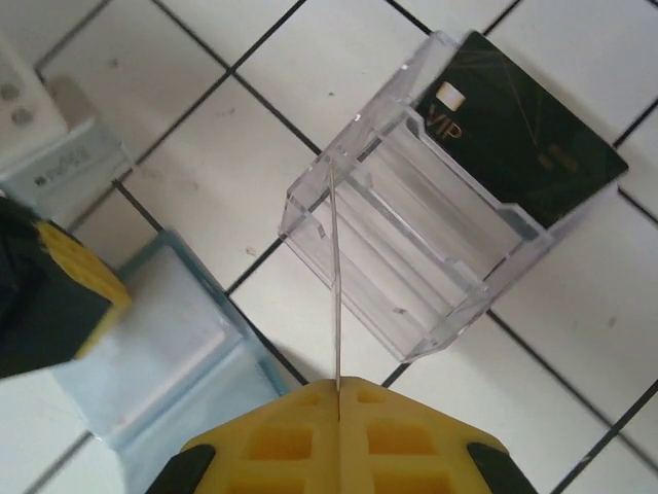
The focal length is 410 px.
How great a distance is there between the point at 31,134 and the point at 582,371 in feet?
0.88

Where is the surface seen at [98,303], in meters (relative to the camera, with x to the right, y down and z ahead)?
(-0.105, 0.024, 0.185)

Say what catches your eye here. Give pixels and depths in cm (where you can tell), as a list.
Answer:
- black card (514, 134): 17.4 cm
- thin card (334, 289): 23.1 cm
- clear plastic box (309, 206)

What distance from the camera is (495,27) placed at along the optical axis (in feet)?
0.79

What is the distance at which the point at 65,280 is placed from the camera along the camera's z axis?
0.17m

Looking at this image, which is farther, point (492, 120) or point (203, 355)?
point (203, 355)

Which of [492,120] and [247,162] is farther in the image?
[247,162]

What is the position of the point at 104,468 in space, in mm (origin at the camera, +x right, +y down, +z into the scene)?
(-128, 124, 230)

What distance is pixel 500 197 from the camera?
0.18 m

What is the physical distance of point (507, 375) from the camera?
218 millimetres

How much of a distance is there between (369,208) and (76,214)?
18.2 cm

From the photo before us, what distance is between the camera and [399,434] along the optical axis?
70 mm

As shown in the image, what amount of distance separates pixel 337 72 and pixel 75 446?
269 mm

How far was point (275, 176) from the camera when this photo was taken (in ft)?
0.80

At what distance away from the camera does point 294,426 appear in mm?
70

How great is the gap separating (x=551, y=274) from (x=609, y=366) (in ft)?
0.18

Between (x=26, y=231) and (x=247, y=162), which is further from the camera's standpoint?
(x=247, y=162)

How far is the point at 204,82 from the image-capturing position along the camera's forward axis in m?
0.25
